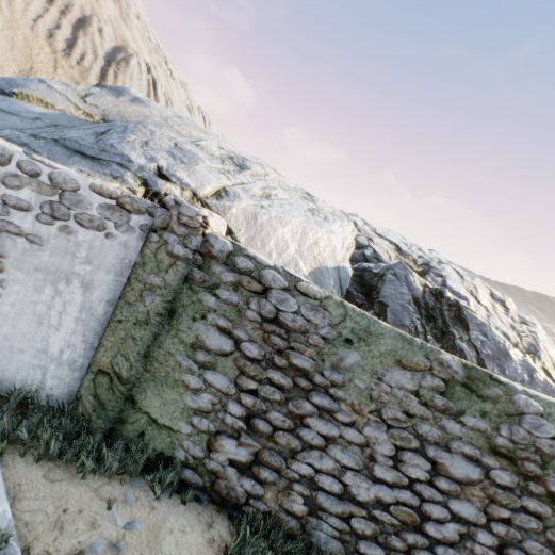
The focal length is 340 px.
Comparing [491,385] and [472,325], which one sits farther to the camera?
[472,325]

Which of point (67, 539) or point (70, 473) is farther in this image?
point (70, 473)

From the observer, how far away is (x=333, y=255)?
7.65m

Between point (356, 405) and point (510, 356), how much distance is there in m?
4.09

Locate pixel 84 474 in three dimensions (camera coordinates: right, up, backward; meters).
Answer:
(-2.12, -2.16, -3.76)

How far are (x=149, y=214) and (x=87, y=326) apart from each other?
5.38 feet

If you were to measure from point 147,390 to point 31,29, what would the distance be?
31767 mm

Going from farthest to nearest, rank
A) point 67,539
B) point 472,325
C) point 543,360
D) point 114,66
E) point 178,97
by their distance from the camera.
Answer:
point 178,97 → point 114,66 → point 543,360 → point 472,325 → point 67,539

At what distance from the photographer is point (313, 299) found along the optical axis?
13.4 feet

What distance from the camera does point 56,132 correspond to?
608 centimetres

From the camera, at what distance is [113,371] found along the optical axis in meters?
4.25

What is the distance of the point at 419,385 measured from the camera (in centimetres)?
405

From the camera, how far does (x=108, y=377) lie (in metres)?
4.26

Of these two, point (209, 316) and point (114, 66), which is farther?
point (114, 66)

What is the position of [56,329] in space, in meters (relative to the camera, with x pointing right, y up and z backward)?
(-2.80, -0.66, -4.29)

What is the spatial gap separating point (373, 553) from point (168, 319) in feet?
12.3

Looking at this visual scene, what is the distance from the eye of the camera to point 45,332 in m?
4.27

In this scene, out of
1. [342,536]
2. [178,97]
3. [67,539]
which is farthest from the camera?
[178,97]

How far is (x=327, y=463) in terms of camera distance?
4169 millimetres

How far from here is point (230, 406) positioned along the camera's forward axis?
13.8 feet

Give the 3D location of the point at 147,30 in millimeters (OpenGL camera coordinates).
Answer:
(-20600, 39183, -52534)

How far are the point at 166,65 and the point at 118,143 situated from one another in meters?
48.8

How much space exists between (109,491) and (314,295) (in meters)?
3.15
